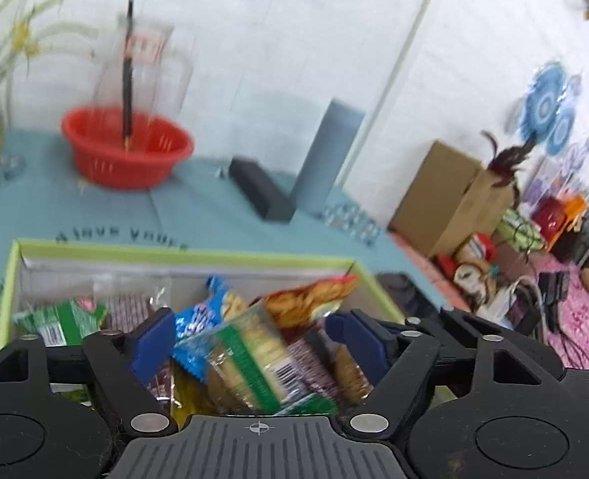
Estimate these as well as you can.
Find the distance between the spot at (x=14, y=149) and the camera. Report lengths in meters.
The spot at (x=14, y=149) sits about 0.403 meters away.
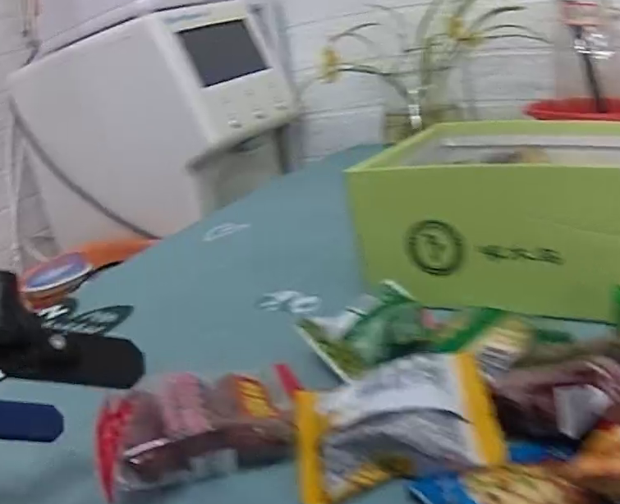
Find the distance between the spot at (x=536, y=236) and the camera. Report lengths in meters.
The spot at (x=536, y=236) sits about 0.319 meters away.
